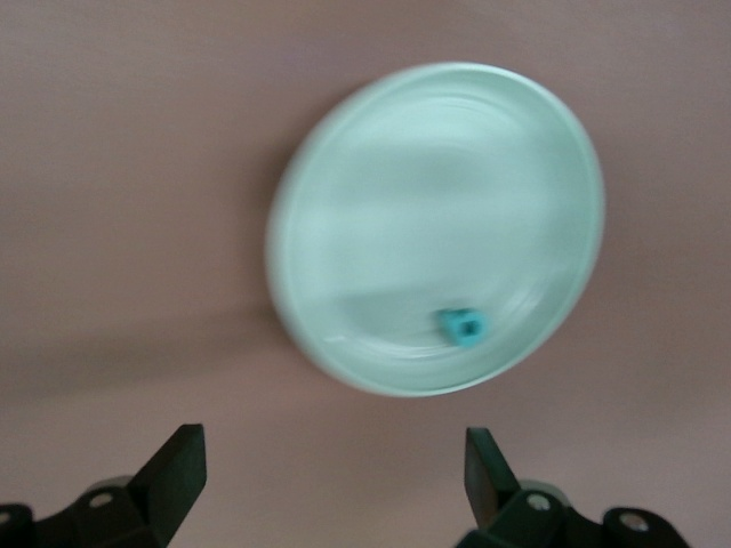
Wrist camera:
Estimate the distance between the camera and the spot at pixel x=470, y=34.
approximately 23.9 cm
what depth is the spot at pixel x=206, y=386 at
approximately 28.1 cm
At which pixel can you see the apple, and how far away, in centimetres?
I can't find the apple in this picture.
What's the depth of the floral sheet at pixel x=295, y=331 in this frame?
The camera can't see the floral sheet from here.
Which object lies further away from the lens, the green plate at pixel x=343, y=148 or the spot at pixel x=641, y=330?
the spot at pixel x=641, y=330
